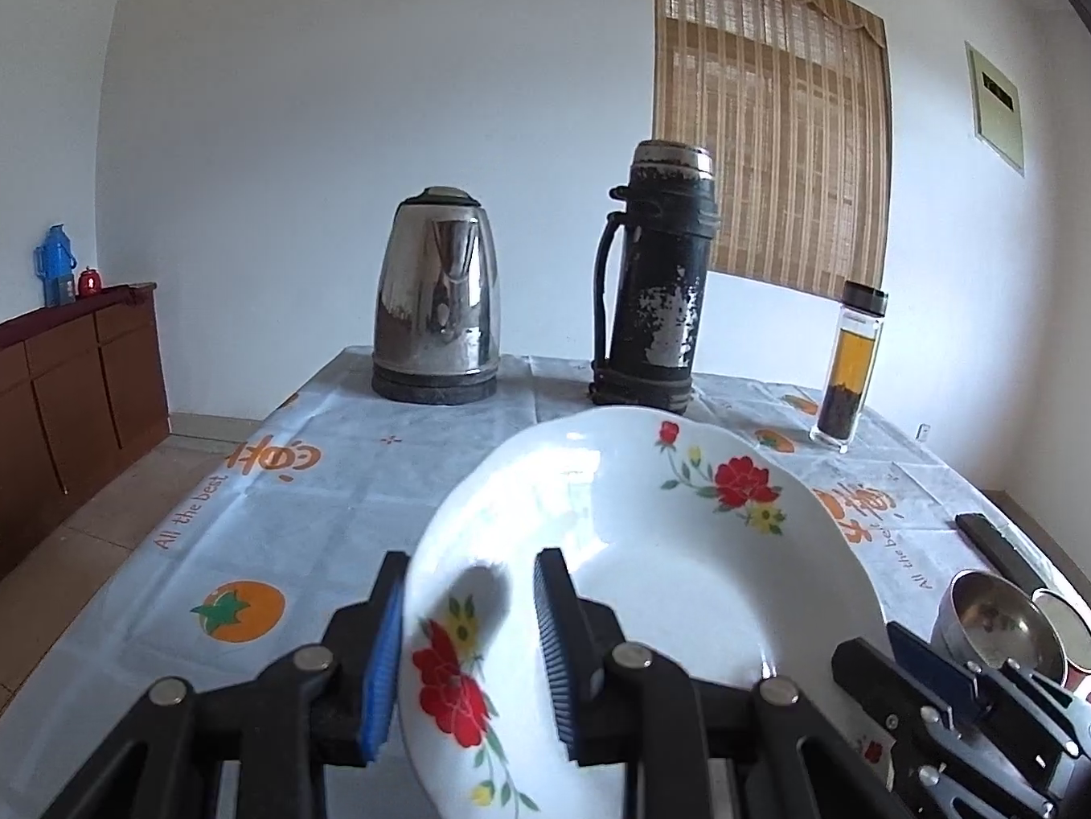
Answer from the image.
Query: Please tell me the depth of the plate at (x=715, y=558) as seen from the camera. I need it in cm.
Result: 16 cm
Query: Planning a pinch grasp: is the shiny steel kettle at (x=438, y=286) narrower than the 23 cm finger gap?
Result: Yes
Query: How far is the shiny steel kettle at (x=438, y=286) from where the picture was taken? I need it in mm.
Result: 525 mm
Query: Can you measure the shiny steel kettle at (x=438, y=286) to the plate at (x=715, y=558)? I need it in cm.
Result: 44 cm
